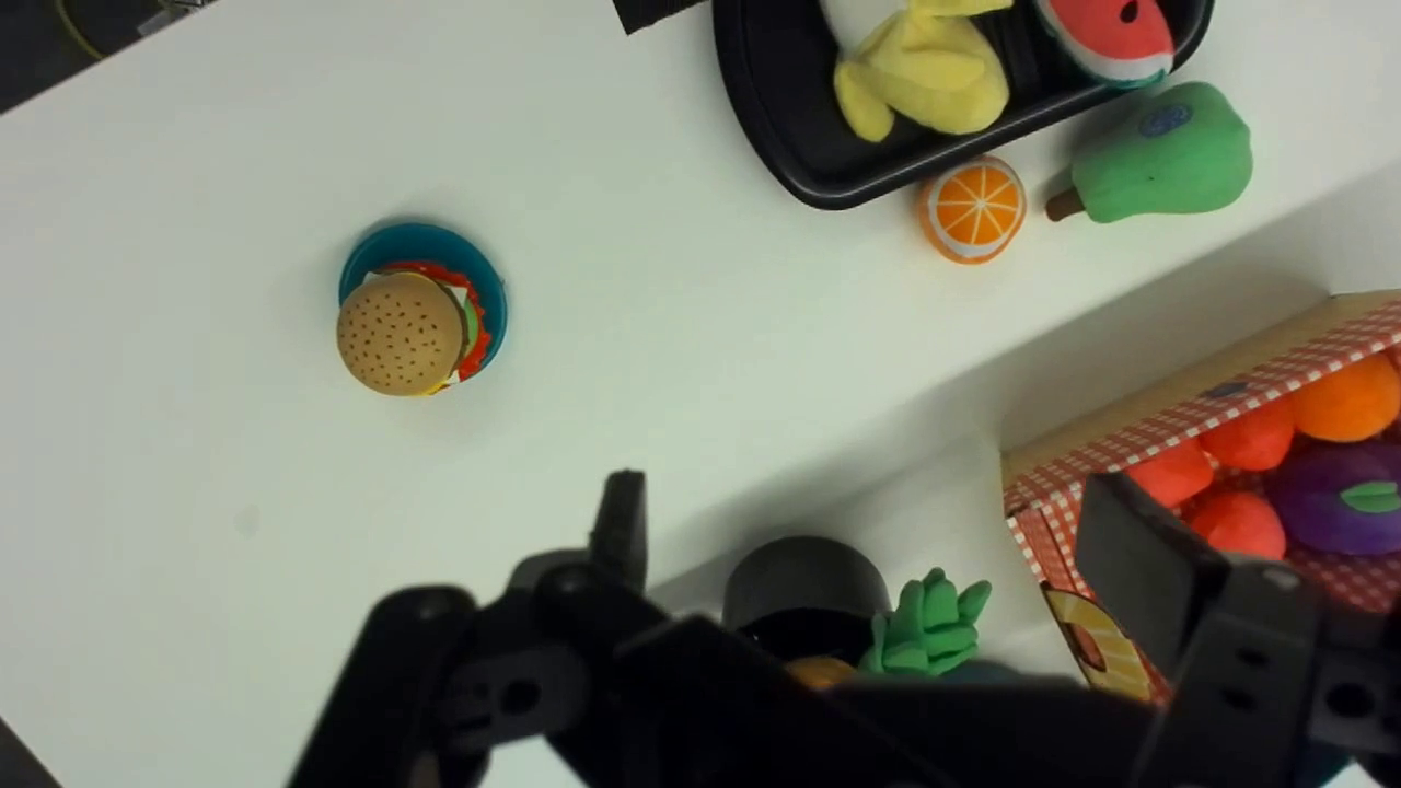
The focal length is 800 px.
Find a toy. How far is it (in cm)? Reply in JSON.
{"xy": [1169, 165], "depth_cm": 41.3}
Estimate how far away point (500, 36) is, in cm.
43.5
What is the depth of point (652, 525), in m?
0.53
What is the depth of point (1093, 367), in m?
0.50
